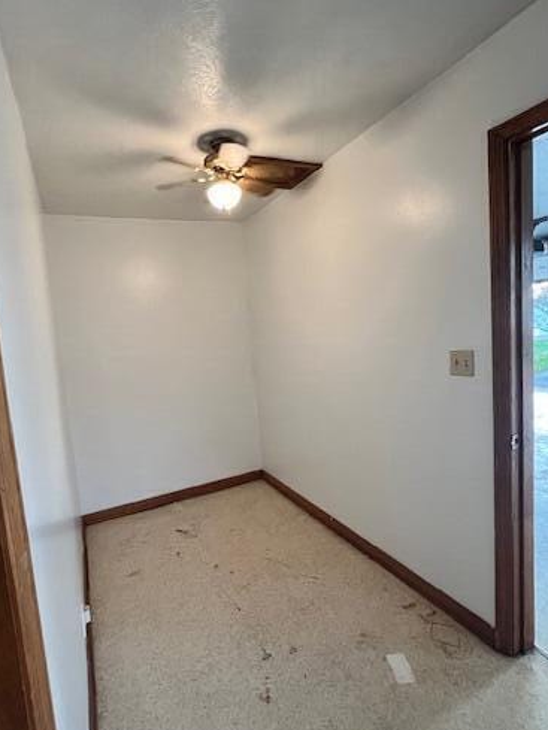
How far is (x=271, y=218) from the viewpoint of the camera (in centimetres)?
295

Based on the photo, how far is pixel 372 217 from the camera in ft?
6.80

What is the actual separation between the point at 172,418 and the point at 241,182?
6.06 feet

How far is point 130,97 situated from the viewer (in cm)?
155

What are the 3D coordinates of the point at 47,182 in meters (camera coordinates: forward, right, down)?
(2.22, -1.29, -1.03)

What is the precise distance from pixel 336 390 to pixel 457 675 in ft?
4.72

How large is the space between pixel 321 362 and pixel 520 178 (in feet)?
4.65

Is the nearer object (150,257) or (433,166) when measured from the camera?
(433,166)

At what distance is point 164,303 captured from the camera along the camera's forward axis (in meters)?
3.13

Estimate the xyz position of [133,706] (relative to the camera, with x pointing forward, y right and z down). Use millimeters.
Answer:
(1490, -538, 1303)

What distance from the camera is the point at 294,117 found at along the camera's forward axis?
1835mm

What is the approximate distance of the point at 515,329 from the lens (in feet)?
5.02

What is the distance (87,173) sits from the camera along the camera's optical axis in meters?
2.16

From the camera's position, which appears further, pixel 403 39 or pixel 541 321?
pixel 541 321

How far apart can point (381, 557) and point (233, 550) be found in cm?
90

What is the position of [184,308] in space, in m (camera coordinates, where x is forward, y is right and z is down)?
(3.21, -0.73, -0.45)

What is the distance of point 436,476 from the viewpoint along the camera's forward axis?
6.28ft

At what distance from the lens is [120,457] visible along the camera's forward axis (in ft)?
9.99

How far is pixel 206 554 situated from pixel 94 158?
2333 mm

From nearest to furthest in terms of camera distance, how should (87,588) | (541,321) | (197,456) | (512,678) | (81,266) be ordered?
(512,678) < (87,588) < (81,266) < (197,456) < (541,321)

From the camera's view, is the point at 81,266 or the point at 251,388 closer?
the point at 81,266

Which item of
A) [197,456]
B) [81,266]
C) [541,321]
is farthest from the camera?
[541,321]

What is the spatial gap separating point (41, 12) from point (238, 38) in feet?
1.90
